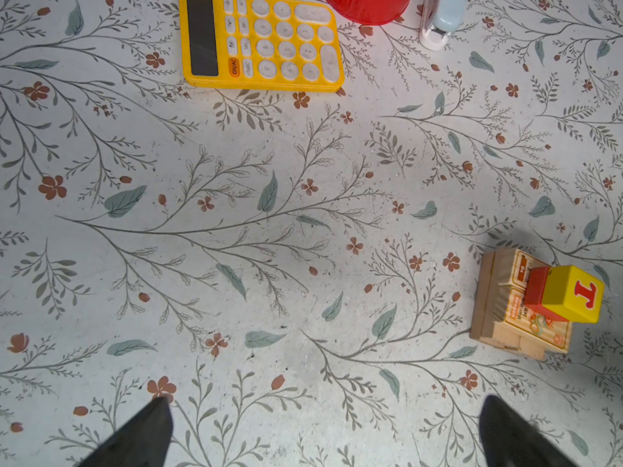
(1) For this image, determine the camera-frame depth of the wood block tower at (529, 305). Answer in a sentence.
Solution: The range from the camera to the wood block tower at (529, 305) is 232 mm.
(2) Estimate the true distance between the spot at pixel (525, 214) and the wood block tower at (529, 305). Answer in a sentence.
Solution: The straight-line distance between the spot at pixel (525, 214) and the wood block tower at (529, 305) is 112 mm.
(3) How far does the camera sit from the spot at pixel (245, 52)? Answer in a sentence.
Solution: The photo places the spot at pixel (245, 52) at a depth of 272 mm.
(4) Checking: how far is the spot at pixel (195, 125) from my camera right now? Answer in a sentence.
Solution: From the lens, the spot at pixel (195, 125) is about 271 mm away.
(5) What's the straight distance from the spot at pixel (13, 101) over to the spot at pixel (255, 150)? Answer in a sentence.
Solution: The spot at pixel (13, 101) and the spot at pixel (255, 150) sit about 184 mm from each other.
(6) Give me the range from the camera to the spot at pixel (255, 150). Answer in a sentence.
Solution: Looking through the camera, the spot at pixel (255, 150) is about 274 mm away.
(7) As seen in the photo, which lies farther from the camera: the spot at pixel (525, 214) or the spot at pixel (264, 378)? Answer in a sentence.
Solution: Depth comparison of the spot at pixel (525, 214) and the spot at pixel (264, 378): the farther is the spot at pixel (525, 214).
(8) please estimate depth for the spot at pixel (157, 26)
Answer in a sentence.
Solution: From the look of it, the spot at pixel (157, 26) is 283 mm from the camera.
